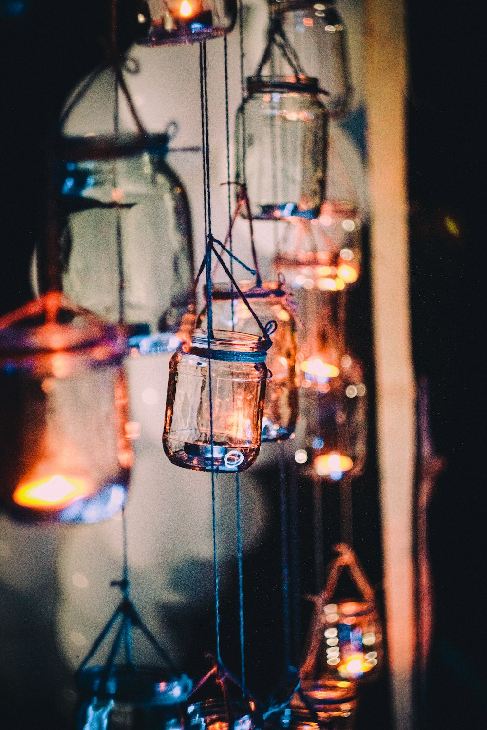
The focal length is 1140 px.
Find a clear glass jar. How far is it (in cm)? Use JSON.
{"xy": [276, 354], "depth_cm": 86.0}
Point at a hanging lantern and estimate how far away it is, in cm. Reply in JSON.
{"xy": [123, 217], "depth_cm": 85.6}
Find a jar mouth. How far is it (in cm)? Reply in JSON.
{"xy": [136, 684], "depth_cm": 75.2}
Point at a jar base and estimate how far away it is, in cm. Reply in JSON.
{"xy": [204, 455], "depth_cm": 73.6}
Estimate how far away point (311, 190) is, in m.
0.912
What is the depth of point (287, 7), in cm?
97.5
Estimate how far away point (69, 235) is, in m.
0.847
